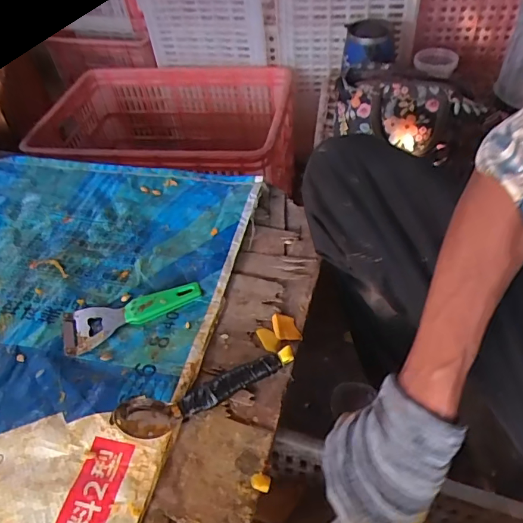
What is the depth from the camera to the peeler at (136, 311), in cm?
49.4
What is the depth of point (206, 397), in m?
0.394
